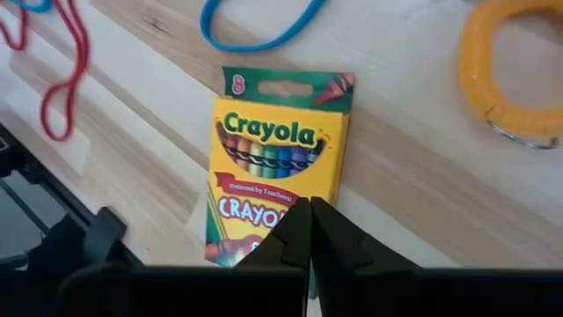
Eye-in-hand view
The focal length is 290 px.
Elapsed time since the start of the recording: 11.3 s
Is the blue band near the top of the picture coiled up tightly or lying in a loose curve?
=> lying in a loose curve
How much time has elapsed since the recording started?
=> 11.3 s
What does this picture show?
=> A box of Crayola crayons lies on a light wooden surface among red and blue cords and an orange coil, with dark gripper fingers at the bottom edge.
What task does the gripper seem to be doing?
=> It seems to be reaching to pick up a box of crayons.
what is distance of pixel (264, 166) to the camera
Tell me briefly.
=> About 144 mm from the camera.
